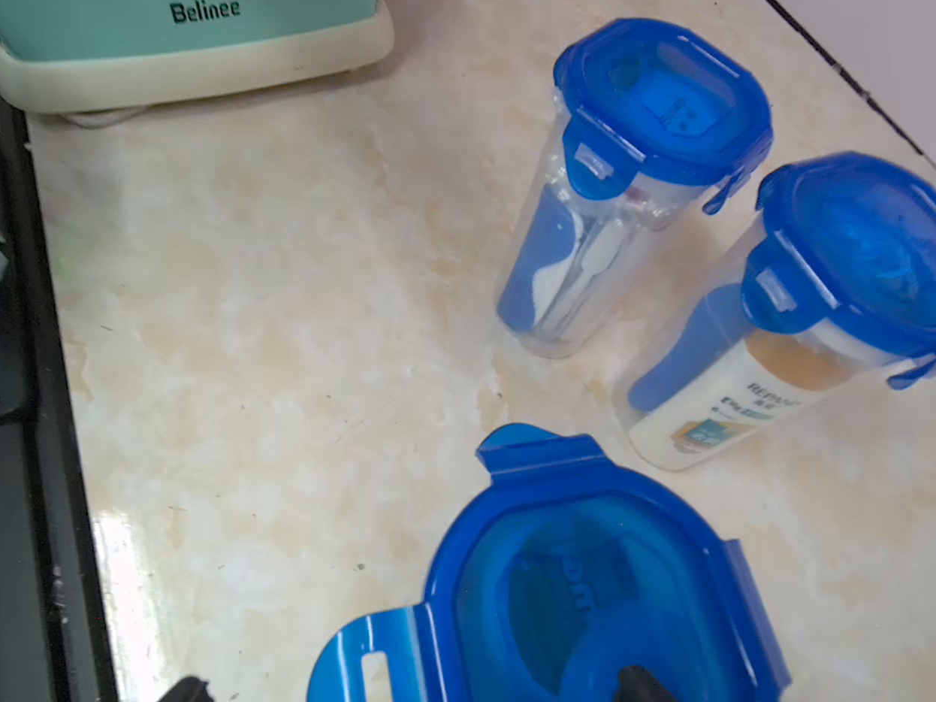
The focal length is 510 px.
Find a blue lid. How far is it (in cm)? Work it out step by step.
Location: (668, 110)
Endpoints: (564, 102), (771, 126)
Size in the image = √((771 - 564)² + (126 - 102)²) = 208 px
True size ≈ 8.6 cm
Depth = focal length × true size / size in the image = 510 × 8.6 / 208 = 21.1 cm
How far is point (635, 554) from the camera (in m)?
0.131
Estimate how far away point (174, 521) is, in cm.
25.8
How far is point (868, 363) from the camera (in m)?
0.182
